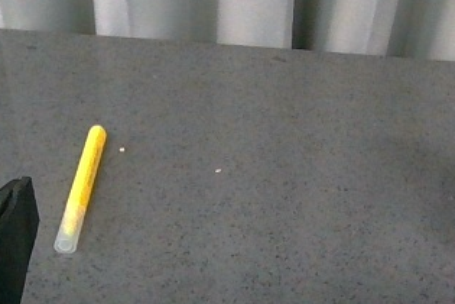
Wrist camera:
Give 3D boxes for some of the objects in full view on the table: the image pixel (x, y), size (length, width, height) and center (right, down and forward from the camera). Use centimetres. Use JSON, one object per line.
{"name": "yellow marker", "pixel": [81, 188], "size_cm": [12.3, 1.6, 1.6], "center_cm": [-11.3, 2.6, 45.5]}

